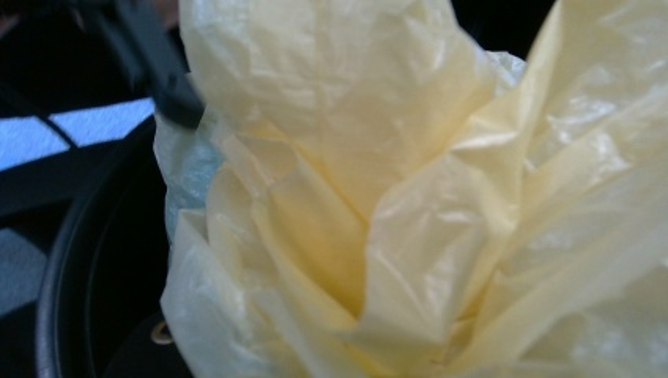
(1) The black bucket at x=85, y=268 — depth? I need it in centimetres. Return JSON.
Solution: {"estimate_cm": 15.4}
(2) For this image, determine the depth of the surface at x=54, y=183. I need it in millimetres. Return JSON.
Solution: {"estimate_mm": 436}
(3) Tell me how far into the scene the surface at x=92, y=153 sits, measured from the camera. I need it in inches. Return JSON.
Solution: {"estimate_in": 18.0}
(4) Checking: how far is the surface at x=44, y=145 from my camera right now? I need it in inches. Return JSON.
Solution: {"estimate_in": 50.9}
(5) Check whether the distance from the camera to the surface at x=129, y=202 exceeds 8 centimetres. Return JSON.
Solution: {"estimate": true}
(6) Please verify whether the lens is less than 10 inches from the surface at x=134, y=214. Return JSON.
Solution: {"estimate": true}
